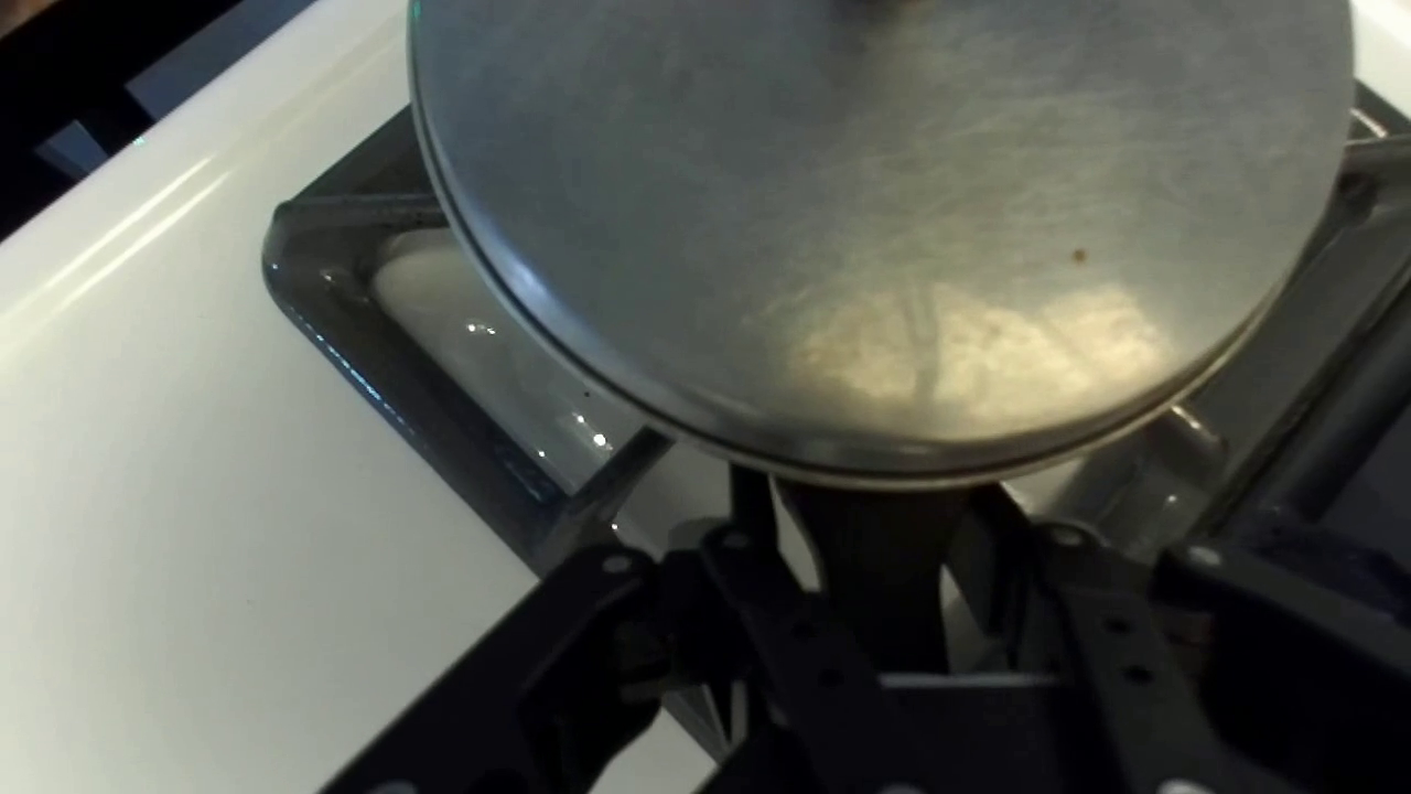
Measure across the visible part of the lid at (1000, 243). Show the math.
Physical size ≈ 12.3 cm
Endpoints: (467, 243), (1302, 243)
Size in the image = 1302 - 467 = 835 px
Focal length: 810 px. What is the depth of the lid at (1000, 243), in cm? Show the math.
Distance from the camera = focal length × physical size / size in the image = 810 × 12.3 / 835 = 11.9 cm
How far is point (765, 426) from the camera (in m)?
0.11
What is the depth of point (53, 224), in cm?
21.5
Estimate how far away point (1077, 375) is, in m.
0.11
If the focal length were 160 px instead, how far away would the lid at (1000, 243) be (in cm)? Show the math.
Distance from the camera = focal length × physical size / size in the image = 160 × 12.3 / 835 = 2.4 cm
